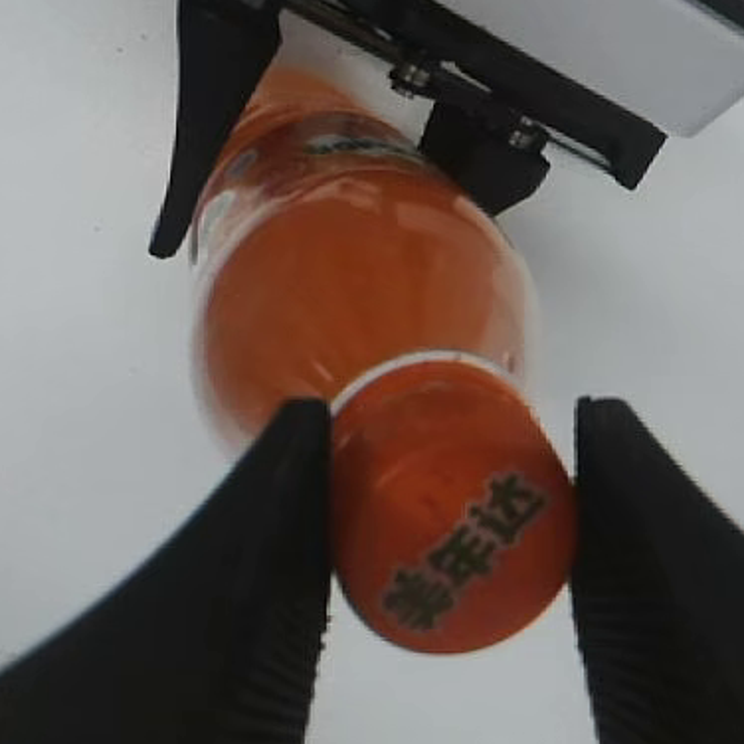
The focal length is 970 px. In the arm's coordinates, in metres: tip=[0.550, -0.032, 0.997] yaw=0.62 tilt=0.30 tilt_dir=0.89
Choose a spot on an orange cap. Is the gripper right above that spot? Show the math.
Orange cap: at (452, 531)
Where the gripper would land: (456, 479)
Offset right in the image ≈ -0.004 m
Offset up in the image ≈ 0.001 m
Image right, in the arm's axes = (cos(yaw), sin(yaw)) = (cos(0.62), sin(0.62)) = (0.814, 0.581)
Image up, in the arm's axes = (-sin(yaw), cos(yaw)) = (-0.581, 0.814)
Move = offset right × image right + offset up × image up = -0.004 × (0.814, 0.581) + 0.001 × (-0.581, 0.814) = (-0.004, -0.002) m
New position = tip + move = (0.550, -0.032) + (-0.004, -0.002) = (0.546, -0.034) m
Distance to move = √((-0.004)² + (-0.002)²) = 0.004 m
Lined up (within 0.02 m)? 0.004 < 0.02, so yes
